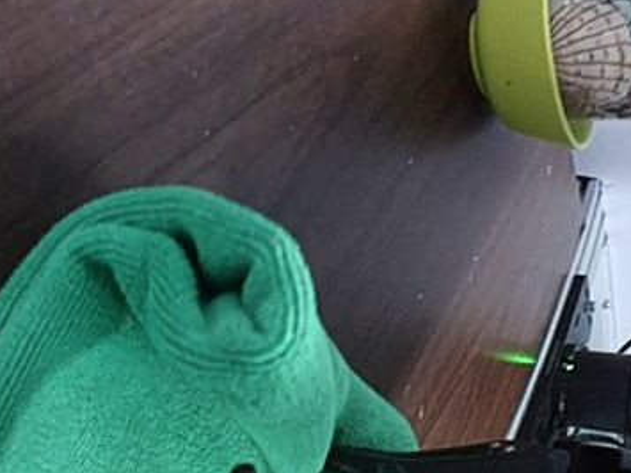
Next, the distance between point 203,224 and point 592,176. Report lengths in centimetres. Reply in plain English. Answer: That's roughly 53.0 centimetres.
Quick one: depth of point 235,226, in centimetres? Reply in plain English. Answer: Estimated at 11.1 centimetres.
Depth reading at point 221,299, in centimetres? Reply in plain English. Answer: It's roughly 11.3 centimetres from the lens.
